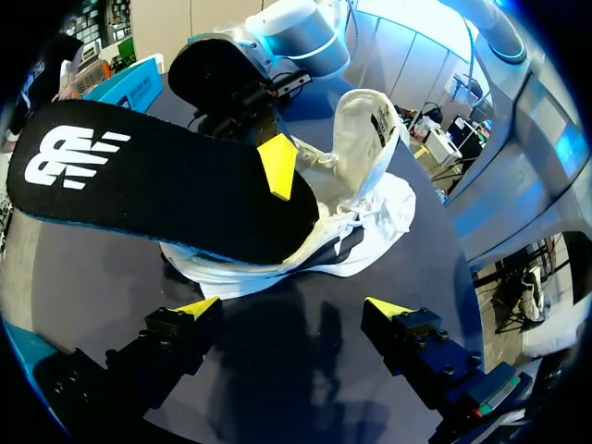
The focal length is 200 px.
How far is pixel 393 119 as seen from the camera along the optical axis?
108 millimetres

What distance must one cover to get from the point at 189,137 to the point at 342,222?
11.1cm

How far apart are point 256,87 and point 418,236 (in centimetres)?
28.6

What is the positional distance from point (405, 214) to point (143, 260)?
32.2 cm

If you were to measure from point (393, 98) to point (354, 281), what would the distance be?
262.2cm

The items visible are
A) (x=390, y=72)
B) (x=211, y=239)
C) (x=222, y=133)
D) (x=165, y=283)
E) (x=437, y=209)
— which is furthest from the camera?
(x=390, y=72)

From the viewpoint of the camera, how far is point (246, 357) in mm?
164

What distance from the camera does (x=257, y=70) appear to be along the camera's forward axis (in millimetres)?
129

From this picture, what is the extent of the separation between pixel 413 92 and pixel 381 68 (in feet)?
1.892

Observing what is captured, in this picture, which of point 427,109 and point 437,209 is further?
point 427,109

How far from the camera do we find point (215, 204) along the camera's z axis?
0.273 feet

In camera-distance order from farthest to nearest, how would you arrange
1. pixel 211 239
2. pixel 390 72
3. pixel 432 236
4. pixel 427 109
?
pixel 427 109
pixel 390 72
pixel 432 236
pixel 211 239

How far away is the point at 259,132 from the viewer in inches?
4.92

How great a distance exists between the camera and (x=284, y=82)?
134 mm

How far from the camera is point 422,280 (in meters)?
0.222

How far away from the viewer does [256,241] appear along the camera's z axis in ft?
0.332

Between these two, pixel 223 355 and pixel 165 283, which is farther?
pixel 165 283

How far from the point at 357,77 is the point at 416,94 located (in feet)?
2.930

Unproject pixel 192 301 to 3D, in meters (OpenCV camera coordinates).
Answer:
(-0.111, 0.082, 0.183)

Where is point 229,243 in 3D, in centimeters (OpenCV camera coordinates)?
(-3.0, 0.8, 8.6)

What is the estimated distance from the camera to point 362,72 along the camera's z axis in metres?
1.509

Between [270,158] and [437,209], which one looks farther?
[437,209]

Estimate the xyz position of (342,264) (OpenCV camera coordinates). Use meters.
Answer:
(0.049, 0.038, 0.192)
